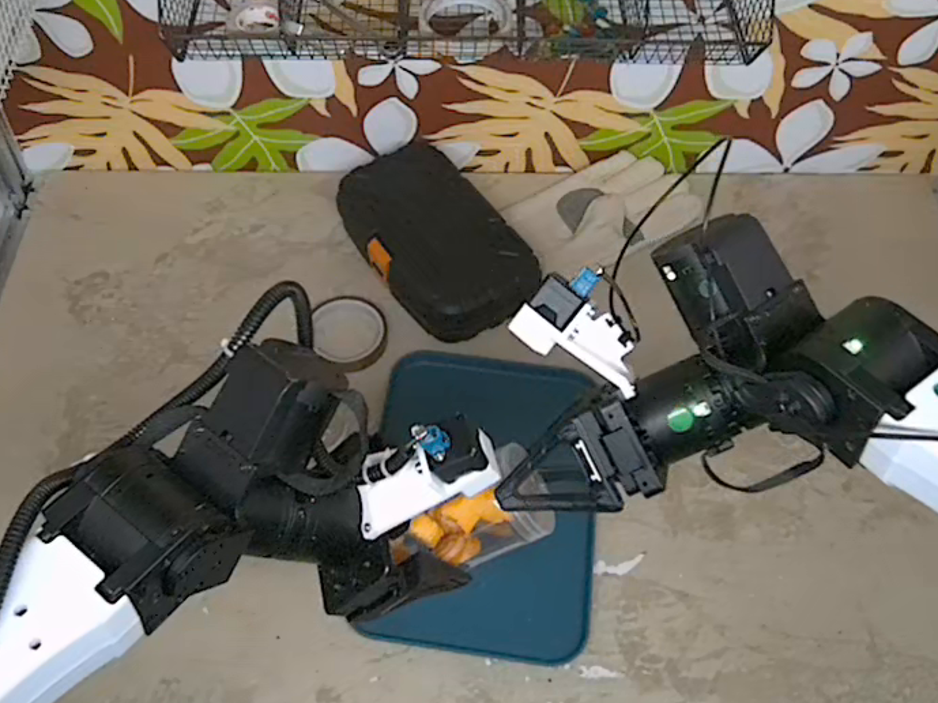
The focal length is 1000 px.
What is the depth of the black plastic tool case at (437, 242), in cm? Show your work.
Edge pixels: (379, 288), (495, 196)
Real size ≈ 17.3 cm
Apparent size = √((495 - 379)² + (288 - 196)²) = 148 px
Distance = focal length · real size / apparent size = 1000 · 17.3 / 148 = 116.9 cm
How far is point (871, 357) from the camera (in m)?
0.525
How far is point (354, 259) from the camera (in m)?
1.154
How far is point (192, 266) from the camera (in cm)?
115.8
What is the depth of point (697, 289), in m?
0.594
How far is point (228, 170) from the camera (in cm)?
126.2
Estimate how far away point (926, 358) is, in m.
0.526
